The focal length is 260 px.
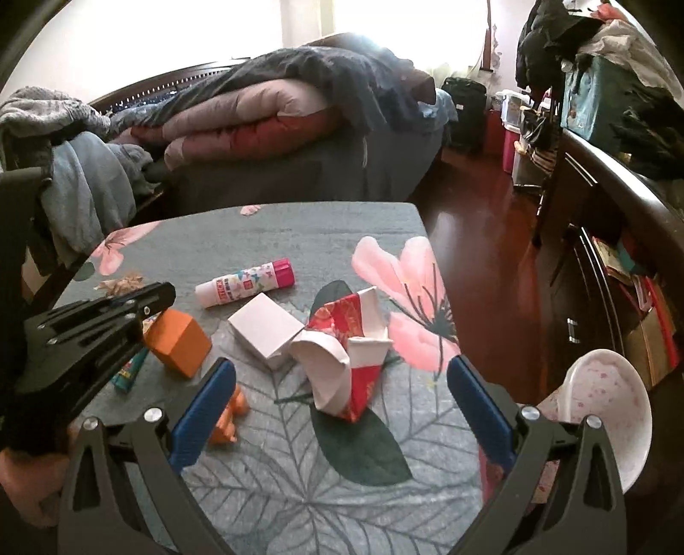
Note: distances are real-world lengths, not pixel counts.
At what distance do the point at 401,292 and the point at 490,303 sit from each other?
0.836m

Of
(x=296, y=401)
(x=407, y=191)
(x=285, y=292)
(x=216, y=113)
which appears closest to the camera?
(x=296, y=401)

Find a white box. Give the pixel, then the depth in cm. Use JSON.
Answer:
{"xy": [265, 332], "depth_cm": 17.1}

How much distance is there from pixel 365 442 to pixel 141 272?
308 millimetres

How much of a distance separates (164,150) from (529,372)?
1403 millimetres

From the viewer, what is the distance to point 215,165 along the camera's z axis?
543 mm

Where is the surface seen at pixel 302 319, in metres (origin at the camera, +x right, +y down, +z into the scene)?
(-0.032, 0.028, 0.201)

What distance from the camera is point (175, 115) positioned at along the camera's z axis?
1.762 ft

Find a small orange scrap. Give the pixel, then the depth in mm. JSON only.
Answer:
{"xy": [230, 418], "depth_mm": 136}

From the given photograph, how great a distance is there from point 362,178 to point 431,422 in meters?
0.524

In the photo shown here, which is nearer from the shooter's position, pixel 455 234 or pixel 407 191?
pixel 407 191

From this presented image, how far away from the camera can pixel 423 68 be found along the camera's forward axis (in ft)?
6.414

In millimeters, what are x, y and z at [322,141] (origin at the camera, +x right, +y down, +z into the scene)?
(-40, -283, 468)

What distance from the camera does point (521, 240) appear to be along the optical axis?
3.753 ft

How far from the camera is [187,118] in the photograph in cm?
50.6

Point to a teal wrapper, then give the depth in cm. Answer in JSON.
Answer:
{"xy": [128, 375], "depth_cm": 15.2}

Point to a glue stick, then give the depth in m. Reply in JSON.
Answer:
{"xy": [244, 283], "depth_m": 0.206}

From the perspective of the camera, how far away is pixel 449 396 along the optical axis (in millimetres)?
151

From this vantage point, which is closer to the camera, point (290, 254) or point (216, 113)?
point (290, 254)

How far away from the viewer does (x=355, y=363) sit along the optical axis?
139 millimetres

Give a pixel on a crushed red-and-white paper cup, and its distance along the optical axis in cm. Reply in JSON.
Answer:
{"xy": [346, 354], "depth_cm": 13.4}

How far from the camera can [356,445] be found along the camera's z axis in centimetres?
13.3
